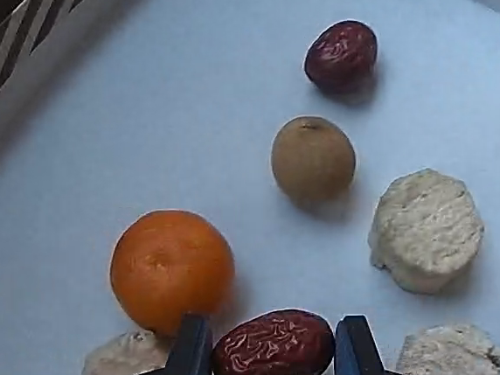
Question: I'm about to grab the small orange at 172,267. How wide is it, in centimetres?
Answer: 3.1 centimetres

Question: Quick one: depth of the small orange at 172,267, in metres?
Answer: 0.127 metres

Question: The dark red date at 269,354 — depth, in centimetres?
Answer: 11.8 centimetres

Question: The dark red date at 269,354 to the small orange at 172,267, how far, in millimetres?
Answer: 31 millimetres

